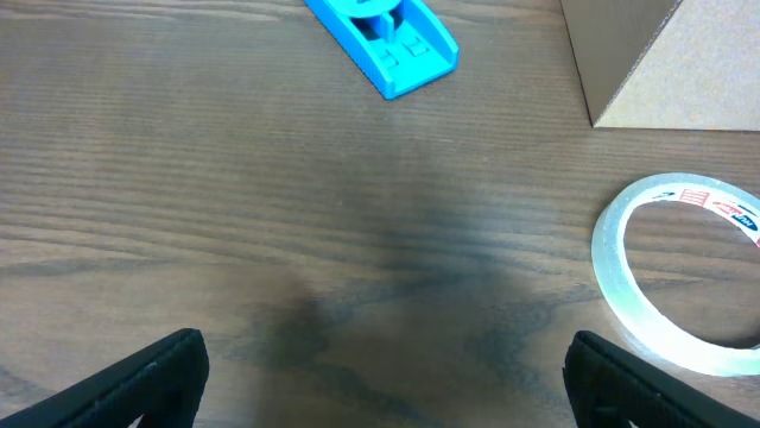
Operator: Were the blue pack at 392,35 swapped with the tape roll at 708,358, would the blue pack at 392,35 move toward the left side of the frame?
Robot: no
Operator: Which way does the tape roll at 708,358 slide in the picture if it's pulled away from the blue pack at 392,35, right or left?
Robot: right
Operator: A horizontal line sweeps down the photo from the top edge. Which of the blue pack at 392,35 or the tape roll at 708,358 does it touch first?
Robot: the blue pack
